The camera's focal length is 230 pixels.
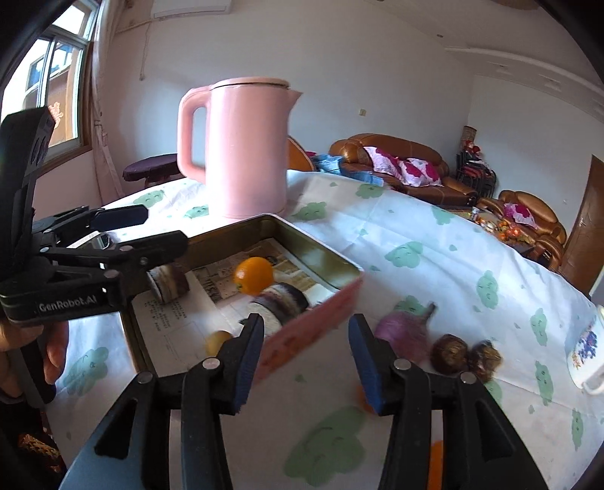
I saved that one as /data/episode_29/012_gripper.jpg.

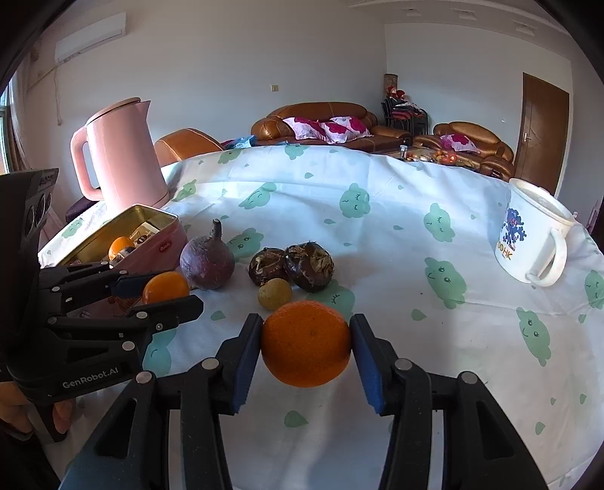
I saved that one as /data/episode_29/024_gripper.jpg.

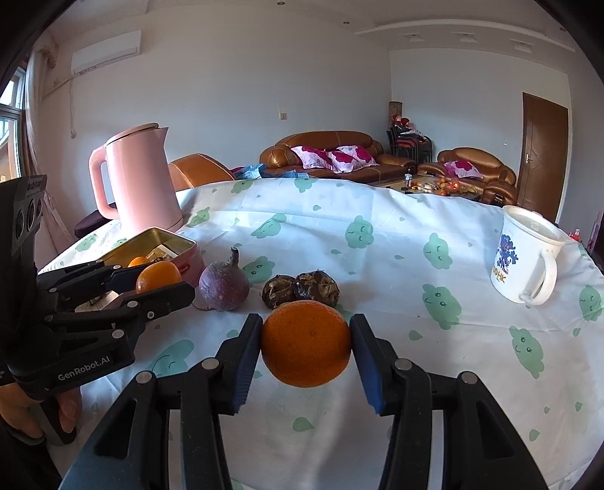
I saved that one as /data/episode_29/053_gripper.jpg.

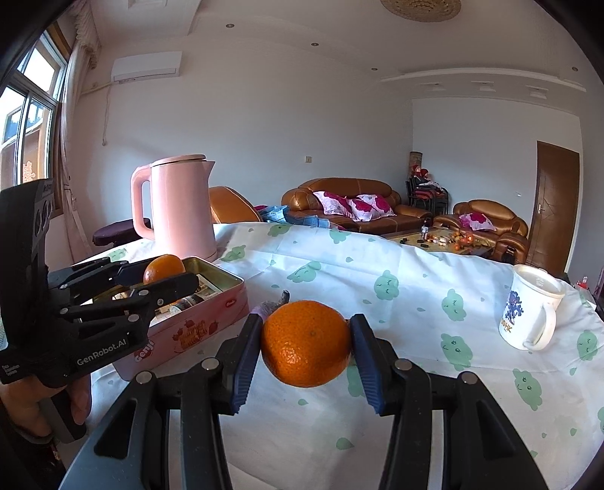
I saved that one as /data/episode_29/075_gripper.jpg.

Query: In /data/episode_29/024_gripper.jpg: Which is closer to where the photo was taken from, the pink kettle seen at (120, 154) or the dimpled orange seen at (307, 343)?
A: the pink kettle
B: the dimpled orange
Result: B
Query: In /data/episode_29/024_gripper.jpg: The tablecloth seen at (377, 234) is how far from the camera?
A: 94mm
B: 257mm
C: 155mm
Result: B
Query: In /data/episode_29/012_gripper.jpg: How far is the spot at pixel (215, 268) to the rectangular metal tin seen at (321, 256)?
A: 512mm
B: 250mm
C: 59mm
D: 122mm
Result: D
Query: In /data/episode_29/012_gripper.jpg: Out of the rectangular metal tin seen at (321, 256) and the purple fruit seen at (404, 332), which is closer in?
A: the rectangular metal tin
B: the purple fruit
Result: B
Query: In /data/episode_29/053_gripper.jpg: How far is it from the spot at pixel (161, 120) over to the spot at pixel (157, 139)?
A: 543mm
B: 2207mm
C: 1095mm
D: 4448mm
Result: B
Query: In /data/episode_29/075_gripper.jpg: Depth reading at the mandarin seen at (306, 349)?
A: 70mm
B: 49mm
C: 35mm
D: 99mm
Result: D
